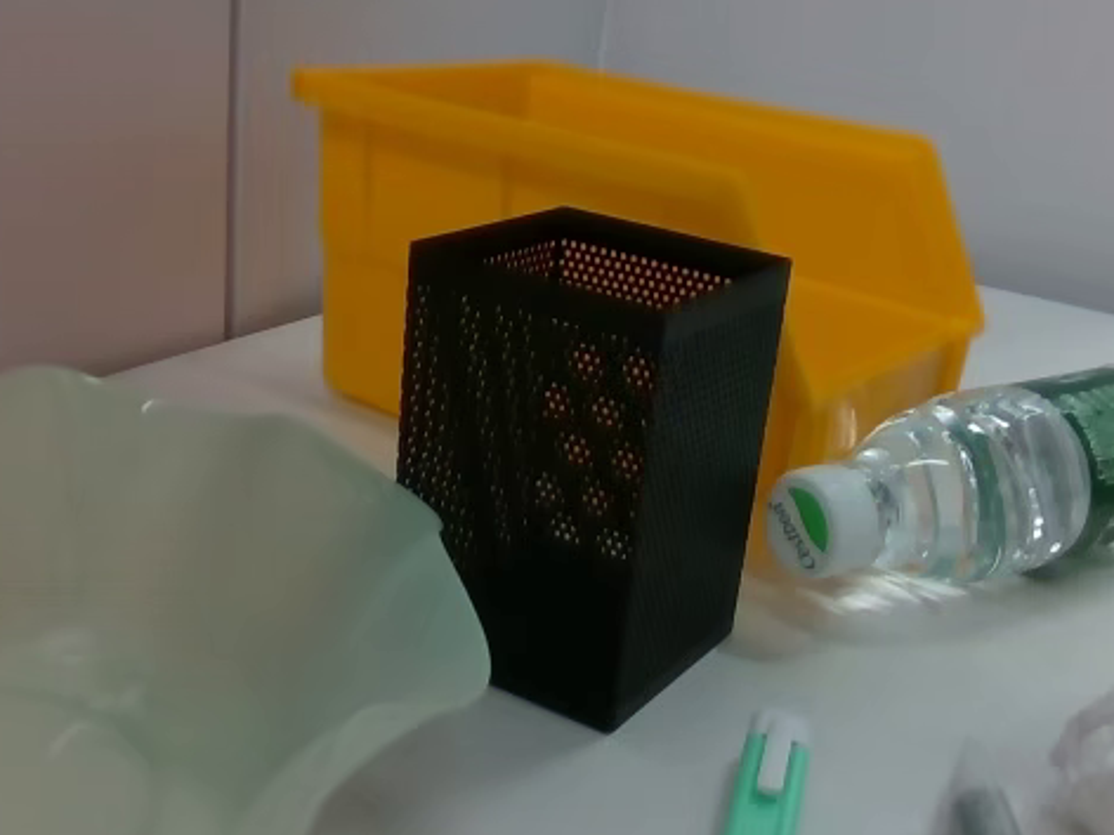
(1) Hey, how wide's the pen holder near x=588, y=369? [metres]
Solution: 0.097 m
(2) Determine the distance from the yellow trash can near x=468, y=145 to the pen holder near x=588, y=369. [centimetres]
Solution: 16.6 cm
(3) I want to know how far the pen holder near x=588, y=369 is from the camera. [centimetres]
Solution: 32.5 cm
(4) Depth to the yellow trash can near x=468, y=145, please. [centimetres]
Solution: 46.4 cm
